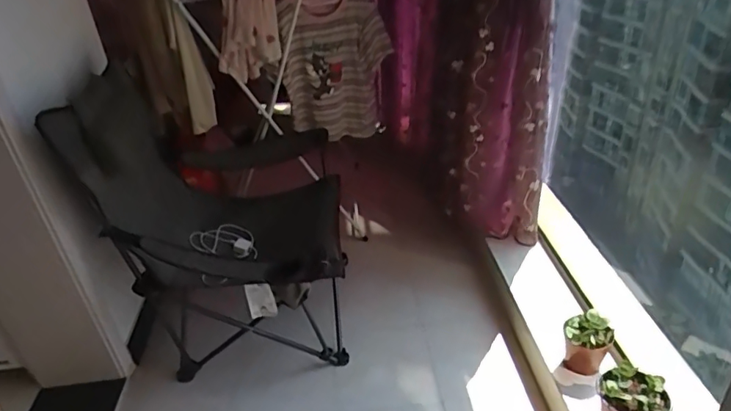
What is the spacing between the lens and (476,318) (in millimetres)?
1706

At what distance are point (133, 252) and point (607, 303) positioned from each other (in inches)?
57.26

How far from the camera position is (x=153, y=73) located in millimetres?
1870

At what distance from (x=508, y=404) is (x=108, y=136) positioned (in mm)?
1296

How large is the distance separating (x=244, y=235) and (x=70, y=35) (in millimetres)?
743

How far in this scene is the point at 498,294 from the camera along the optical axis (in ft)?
5.54

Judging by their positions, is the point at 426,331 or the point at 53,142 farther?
the point at 426,331

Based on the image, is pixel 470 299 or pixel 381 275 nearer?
pixel 470 299

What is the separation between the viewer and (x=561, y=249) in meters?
1.80

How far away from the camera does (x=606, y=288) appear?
5.575 feet

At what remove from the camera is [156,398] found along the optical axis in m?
1.51

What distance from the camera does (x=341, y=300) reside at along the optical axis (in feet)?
6.07

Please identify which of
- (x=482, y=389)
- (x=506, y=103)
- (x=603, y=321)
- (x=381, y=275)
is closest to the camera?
(x=603, y=321)

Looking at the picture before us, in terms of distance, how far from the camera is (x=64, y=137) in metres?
1.22

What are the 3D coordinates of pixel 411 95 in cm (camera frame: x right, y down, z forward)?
(20.8, -50.2, 235.3)

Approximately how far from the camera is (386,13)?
2.32 metres

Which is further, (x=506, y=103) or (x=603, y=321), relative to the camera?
(x=506, y=103)

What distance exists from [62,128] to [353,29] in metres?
0.94

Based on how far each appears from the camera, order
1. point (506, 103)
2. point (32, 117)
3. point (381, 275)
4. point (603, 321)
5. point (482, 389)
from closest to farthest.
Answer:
point (32, 117) → point (603, 321) → point (482, 389) → point (506, 103) → point (381, 275)

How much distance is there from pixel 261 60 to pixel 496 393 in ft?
4.10

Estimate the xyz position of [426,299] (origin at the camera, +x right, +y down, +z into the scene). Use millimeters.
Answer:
(217, 332, 1837)

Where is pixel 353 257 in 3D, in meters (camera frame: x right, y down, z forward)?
(-0.049, 0.209, 2.089)

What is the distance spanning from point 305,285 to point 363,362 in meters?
0.49
